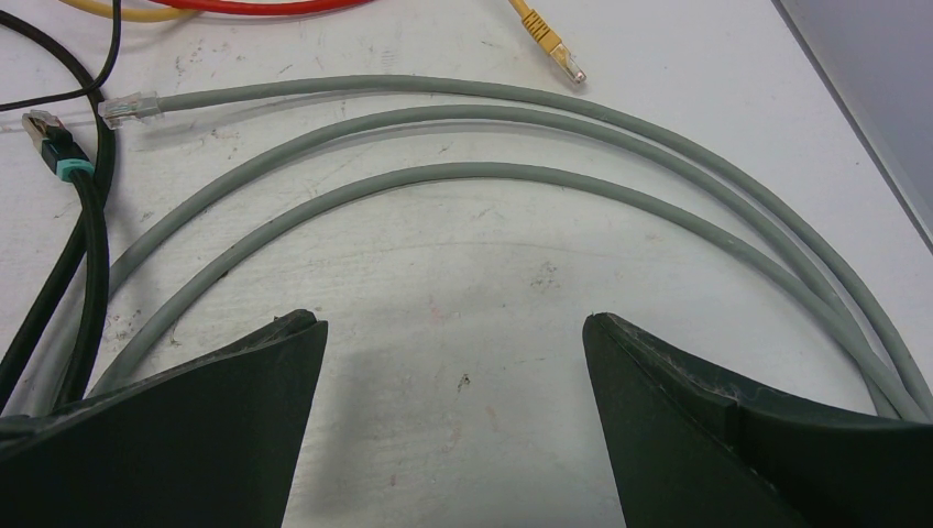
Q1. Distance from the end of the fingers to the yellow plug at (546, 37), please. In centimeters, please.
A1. 16

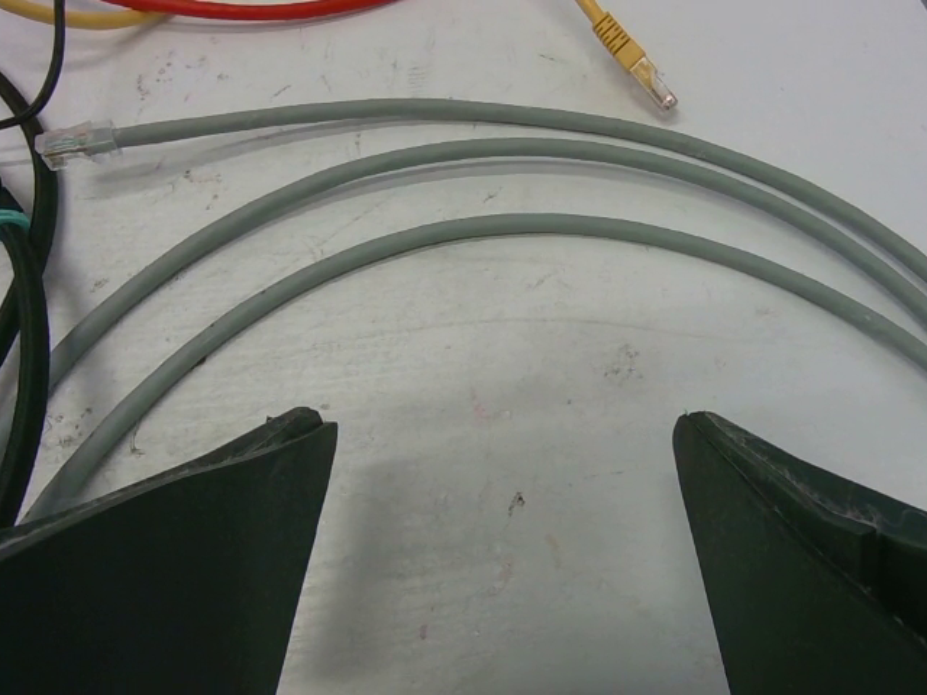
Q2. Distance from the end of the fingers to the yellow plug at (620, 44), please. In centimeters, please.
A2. 16

